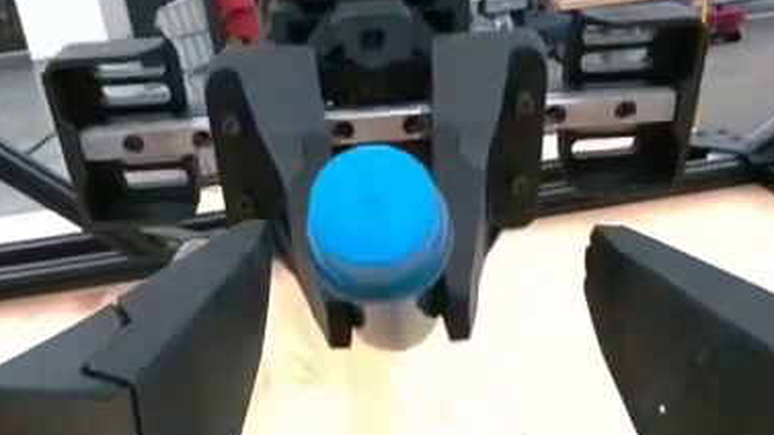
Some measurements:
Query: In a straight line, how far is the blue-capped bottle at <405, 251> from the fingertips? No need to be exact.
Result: Around 1 inch, I'd say.
